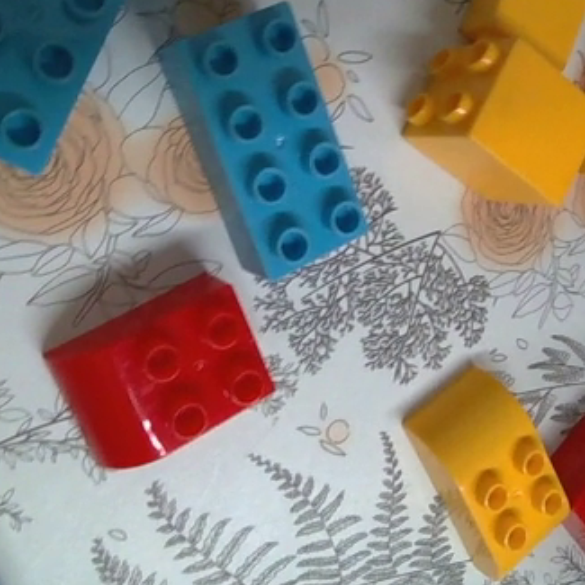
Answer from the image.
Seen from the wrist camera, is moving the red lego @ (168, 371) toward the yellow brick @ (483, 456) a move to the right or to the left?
Right

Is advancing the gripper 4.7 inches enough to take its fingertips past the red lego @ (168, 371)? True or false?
True

